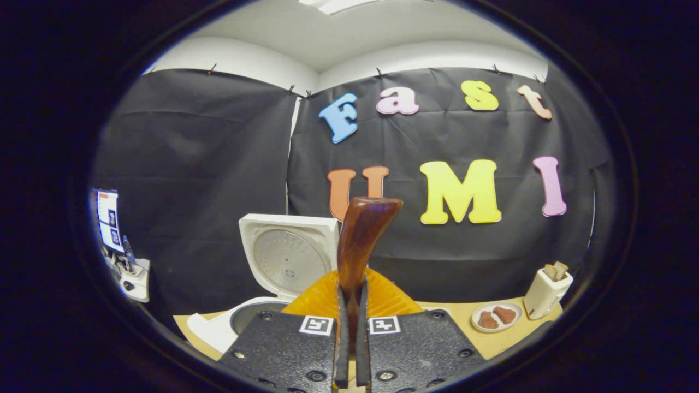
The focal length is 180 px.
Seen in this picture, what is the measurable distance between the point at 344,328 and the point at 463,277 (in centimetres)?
78.9

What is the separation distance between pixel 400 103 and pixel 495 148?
58.2cm

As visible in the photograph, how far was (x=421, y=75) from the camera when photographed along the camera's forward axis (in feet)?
2.549

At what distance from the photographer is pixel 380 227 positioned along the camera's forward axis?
94 millimetres

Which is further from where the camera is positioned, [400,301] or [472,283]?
[472,283]

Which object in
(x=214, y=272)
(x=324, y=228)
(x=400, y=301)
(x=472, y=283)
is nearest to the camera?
(x=400, y=301)

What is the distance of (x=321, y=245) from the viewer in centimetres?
31.1

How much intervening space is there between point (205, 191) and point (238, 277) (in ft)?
2.055

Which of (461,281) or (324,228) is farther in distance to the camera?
(461,281)

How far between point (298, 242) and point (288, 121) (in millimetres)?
1150

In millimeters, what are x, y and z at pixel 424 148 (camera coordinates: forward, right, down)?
(769, 358, -282)

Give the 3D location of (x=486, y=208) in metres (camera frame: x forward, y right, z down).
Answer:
(0.583, 0.586, 0.046)

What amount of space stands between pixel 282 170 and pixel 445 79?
1.257m

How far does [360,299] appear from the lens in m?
0.101

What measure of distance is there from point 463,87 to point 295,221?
45.21 inches

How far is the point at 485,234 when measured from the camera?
568 millimetres

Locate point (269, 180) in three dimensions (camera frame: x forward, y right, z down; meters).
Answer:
(1.049, -0.532, -0.137)

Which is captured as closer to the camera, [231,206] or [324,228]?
[324,228]

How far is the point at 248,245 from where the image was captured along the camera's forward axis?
0.347 m

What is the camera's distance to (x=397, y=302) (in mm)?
84

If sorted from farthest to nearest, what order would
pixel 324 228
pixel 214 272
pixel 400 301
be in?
pixel 214 272 → pixel 324 228 → pixel 400 301

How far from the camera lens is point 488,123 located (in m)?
0.586

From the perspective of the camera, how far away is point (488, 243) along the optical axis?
0.550m
